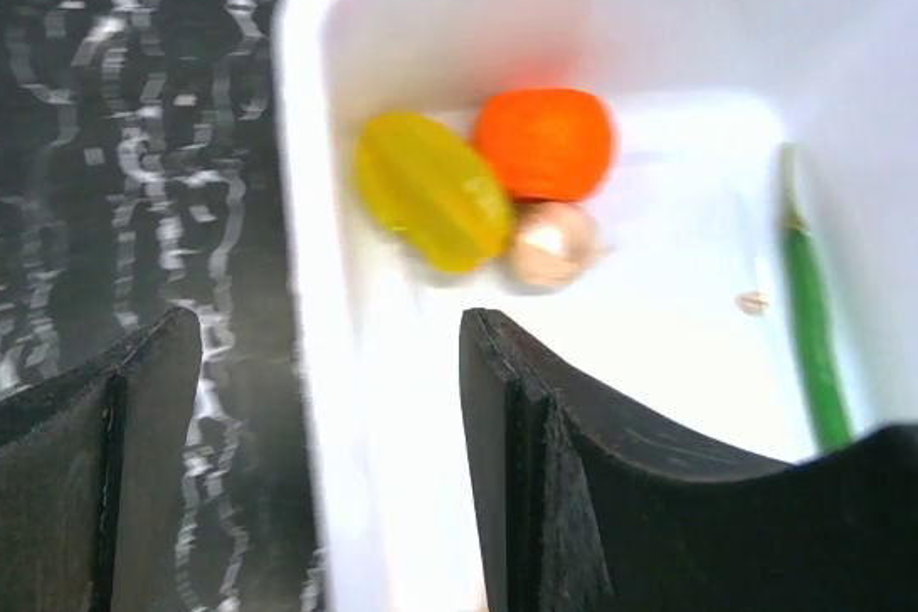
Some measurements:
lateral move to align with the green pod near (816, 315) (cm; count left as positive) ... -25.3
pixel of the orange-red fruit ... (545, 140)
